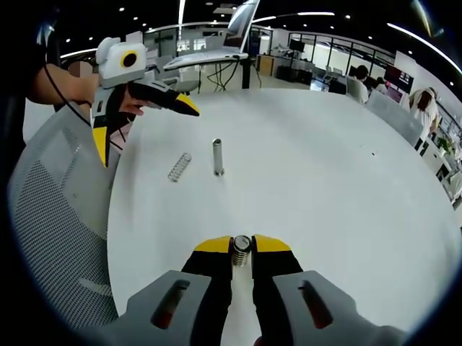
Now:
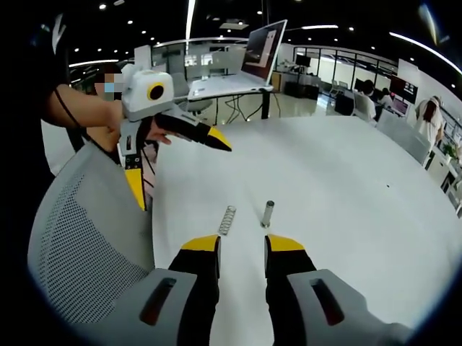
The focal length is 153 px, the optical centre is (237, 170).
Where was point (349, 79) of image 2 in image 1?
[343, 66]
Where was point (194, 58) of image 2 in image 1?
[187, 43]
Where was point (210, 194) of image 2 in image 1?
[171, 148]
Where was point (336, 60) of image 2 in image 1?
[332, 48]
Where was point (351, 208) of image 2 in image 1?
[328, 167]
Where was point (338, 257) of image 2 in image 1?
[309, 218]
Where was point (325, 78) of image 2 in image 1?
[320, 65]
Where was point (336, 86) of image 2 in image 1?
[330, 72]
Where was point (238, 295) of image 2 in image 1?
[177, 249]
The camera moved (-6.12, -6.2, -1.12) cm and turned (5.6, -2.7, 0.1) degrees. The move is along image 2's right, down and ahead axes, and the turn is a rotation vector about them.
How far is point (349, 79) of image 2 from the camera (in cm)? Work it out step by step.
Same point in image 1: (343, 66)
Lens distortion: too large to triangulate
Depth by eye ~ 360.9 cm
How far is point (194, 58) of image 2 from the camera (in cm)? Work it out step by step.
Same point in image 1: (187, 43)
Lens distortion: too large to triangulate
Depth by eye ~ 393.3 cm
